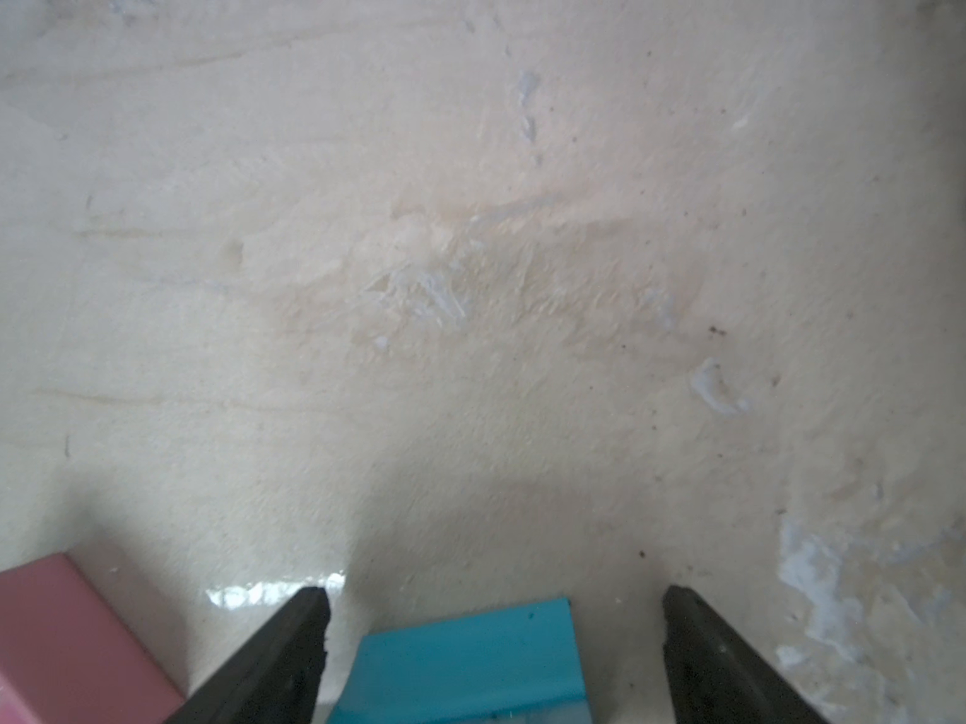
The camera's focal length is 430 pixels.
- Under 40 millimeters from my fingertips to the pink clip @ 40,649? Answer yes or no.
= no
